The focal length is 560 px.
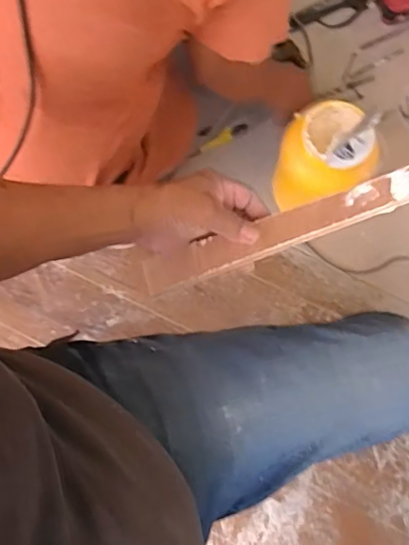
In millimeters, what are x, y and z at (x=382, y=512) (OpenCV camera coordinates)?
(307, 414, 926)

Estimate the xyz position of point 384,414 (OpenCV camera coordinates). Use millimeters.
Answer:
(168, 132, 504)

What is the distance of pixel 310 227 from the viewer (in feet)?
1.791

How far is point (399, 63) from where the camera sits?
112.6 cm

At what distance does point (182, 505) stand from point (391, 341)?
0.809 feet

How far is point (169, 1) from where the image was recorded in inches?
22.23

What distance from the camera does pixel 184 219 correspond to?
54.7cm

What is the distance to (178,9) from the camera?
57.8cm

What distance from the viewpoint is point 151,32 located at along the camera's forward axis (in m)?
0.587

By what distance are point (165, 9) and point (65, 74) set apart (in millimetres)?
122

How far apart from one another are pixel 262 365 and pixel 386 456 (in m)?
0.555

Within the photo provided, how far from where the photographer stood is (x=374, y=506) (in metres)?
0.918

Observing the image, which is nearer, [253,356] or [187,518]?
[187,518]

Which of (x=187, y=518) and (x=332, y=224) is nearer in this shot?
(x=187, y=518)

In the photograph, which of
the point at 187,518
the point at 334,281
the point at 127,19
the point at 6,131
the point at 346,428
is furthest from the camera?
the point at 334,281

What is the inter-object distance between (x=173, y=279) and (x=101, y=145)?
22.5cm

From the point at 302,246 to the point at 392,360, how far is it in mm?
555

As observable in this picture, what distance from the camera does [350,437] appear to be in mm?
516

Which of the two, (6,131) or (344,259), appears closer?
(6,131)

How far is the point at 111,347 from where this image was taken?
1.805 ft

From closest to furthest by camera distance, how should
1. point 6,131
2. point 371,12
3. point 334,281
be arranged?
point 6,131 < point 334,281 < point 371,12

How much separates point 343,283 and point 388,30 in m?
0.537

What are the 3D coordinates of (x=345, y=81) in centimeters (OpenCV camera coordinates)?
(28.7, -38.4, 113.1)
